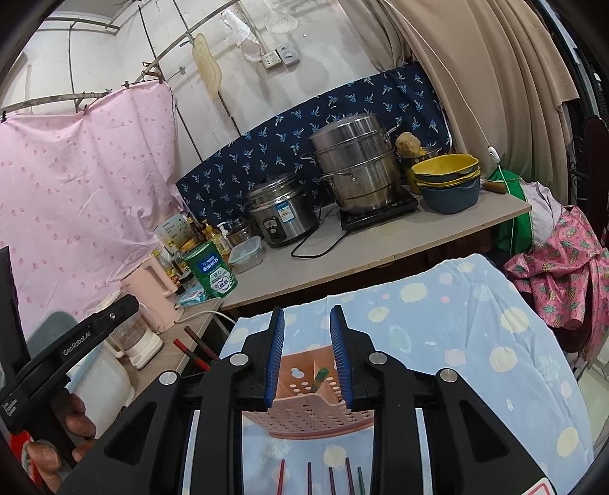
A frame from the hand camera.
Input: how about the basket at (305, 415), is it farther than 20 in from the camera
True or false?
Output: false
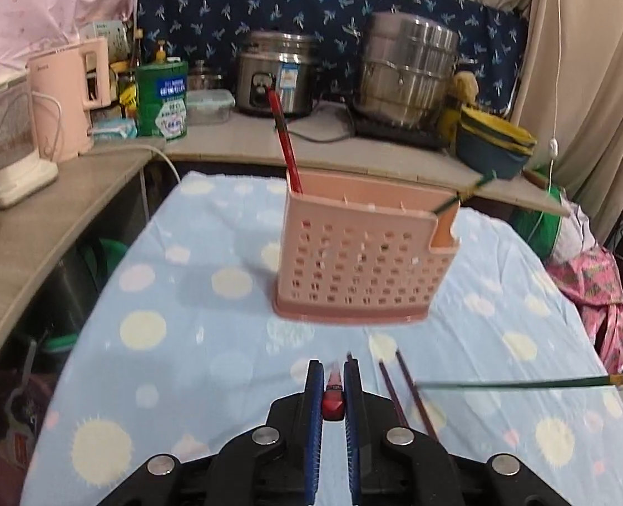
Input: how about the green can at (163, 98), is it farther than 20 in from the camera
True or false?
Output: true
